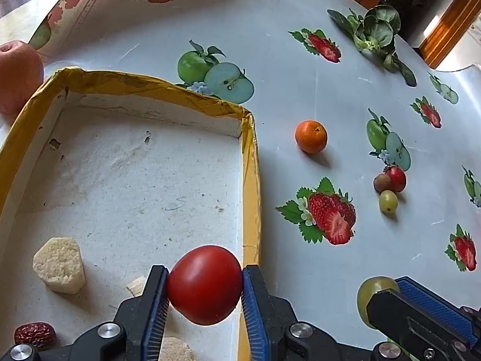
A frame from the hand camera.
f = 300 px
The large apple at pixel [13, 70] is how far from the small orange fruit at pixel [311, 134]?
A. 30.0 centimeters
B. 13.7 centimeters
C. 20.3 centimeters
A
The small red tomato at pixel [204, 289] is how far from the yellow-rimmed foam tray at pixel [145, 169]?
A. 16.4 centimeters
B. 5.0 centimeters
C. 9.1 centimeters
A
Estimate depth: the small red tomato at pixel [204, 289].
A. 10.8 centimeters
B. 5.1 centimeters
A
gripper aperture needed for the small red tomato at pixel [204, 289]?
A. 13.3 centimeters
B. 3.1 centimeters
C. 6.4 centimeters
B
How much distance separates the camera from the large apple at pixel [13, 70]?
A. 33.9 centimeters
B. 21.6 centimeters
B
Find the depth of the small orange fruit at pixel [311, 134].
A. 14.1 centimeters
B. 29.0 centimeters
B
